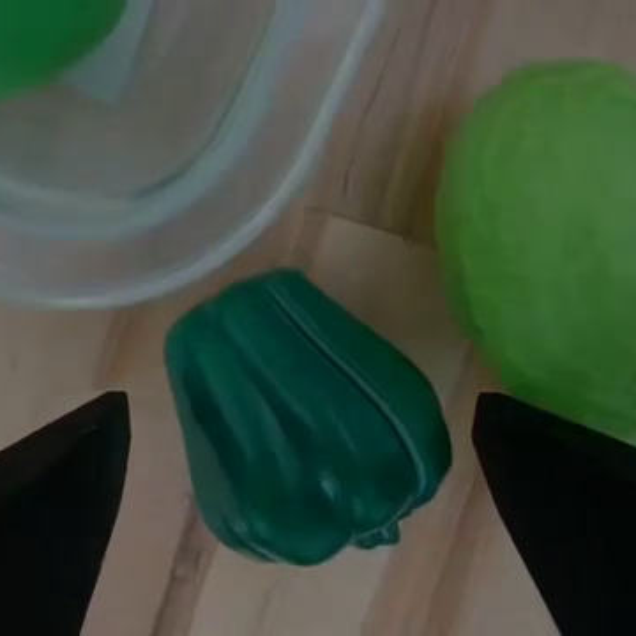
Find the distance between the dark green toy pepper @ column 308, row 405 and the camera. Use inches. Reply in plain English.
The camera is separated from the dark green toy pepper @ column 308, row 405 by 3.7 inches.
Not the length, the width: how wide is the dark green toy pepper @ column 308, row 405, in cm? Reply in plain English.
The estimated width of the dark green toy pepper @ column 308, row 405 is 4.3 centimeters.
